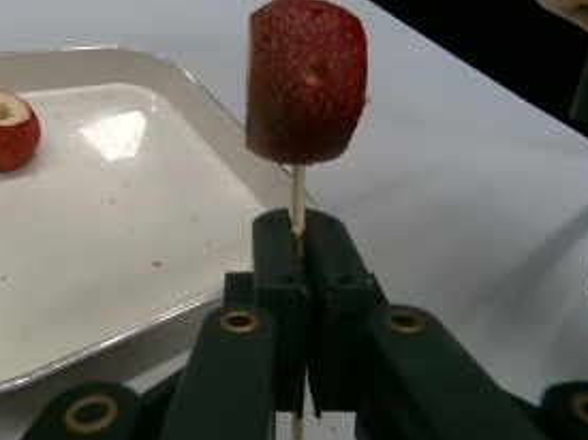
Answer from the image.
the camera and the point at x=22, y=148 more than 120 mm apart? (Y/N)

Y.

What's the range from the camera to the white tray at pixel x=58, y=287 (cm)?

Maybe 14.2 cm.

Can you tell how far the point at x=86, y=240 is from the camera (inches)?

It's 6.2 in away.

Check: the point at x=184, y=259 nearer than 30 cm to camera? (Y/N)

Y.

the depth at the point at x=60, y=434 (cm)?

About 5.0 cm from the camera.

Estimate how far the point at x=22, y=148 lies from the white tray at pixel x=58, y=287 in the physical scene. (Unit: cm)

Around 5.8 cm.

